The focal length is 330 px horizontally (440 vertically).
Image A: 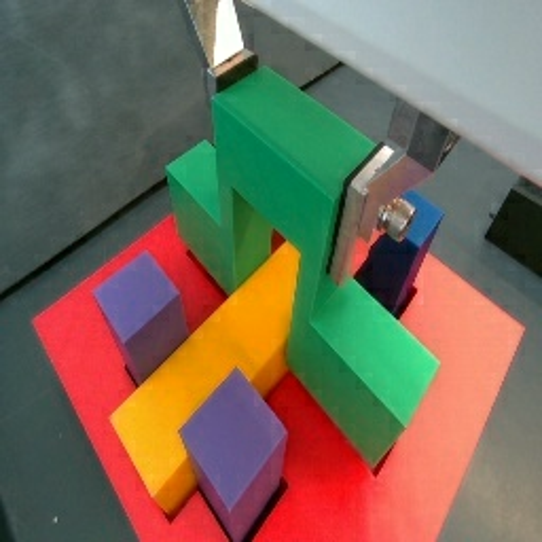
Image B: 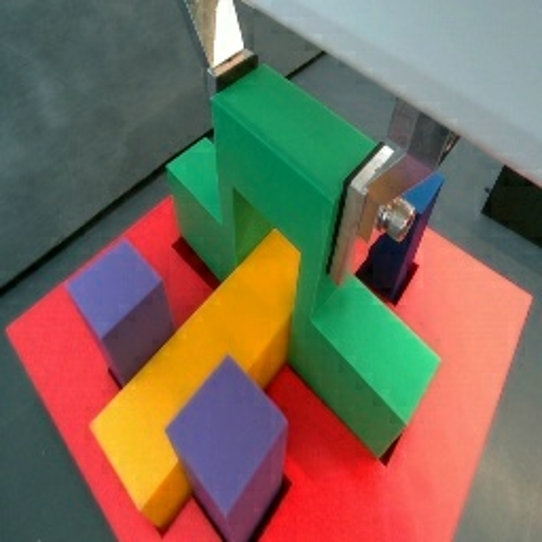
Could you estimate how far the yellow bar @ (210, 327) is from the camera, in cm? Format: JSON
{"value_cm": 16.0}
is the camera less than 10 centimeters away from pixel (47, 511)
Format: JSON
{"value": false}
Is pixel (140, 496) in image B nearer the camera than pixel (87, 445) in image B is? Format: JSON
{"value": true}
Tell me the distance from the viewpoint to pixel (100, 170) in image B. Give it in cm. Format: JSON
{"value_cm": 31.6}
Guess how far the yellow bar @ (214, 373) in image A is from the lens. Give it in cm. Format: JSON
{"value_cm": 16.4}
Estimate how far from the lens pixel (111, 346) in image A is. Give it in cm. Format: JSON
{"value_cm": 20.3}
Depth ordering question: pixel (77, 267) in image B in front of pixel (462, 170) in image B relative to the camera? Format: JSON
{"value": true}
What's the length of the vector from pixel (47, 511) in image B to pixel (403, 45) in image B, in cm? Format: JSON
{"value_cm": 24.5}
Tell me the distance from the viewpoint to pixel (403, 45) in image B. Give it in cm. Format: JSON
{"value_cm": 6.1}
